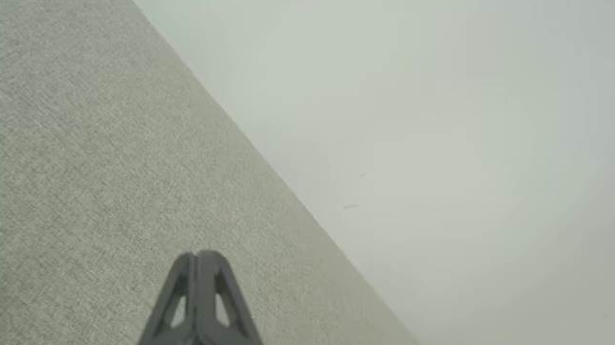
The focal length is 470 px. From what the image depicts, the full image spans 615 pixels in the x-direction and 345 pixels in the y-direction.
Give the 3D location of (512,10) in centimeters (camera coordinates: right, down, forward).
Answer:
(21.9, -17.5, 61.1)

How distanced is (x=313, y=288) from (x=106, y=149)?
209 mm

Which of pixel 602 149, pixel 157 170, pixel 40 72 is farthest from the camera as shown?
pixel 602 149

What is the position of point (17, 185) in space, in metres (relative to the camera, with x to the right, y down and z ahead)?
(-0.121, 0.003, 0.179)

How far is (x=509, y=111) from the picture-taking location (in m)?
0.659

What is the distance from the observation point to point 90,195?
213 mm

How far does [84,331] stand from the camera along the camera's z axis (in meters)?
0.168

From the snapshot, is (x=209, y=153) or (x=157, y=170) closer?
(x=157, y=170)

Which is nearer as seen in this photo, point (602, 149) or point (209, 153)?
point (209, 153)

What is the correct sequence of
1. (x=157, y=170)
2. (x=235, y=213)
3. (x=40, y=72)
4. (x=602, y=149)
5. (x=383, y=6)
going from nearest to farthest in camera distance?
1. (x=40, y=72)
2. (x=157, y=170)
3. (x=235, y=213)
4. (x=383, y=6)
5. (x=602, y=149)

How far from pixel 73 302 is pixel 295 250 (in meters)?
0.243

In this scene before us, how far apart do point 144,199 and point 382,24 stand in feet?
1.435

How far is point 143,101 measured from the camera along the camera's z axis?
31.3cm

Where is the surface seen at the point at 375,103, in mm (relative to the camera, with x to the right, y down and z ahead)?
(81, -83, 646)

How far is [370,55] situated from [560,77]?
22.0 cm

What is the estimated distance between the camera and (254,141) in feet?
2.156

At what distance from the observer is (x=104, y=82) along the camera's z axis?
0.924 feet

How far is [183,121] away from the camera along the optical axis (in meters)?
0.351

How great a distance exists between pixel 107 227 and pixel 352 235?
1.785 feet

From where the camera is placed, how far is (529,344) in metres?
0.822

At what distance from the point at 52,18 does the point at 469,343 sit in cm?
78.7

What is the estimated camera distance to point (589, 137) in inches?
26.64
